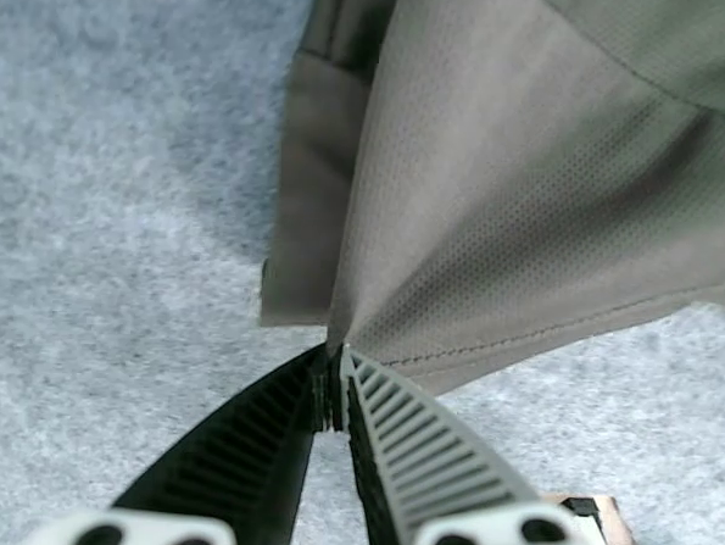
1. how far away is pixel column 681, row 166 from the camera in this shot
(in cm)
16.4 cm
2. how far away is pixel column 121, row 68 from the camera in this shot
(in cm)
14.1 cm
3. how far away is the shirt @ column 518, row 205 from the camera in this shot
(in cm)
16.8 cm
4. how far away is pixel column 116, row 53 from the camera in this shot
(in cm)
13.8 cm
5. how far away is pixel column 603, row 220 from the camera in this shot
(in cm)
16.9 cm
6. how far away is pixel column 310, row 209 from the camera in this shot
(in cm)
16.5 cm
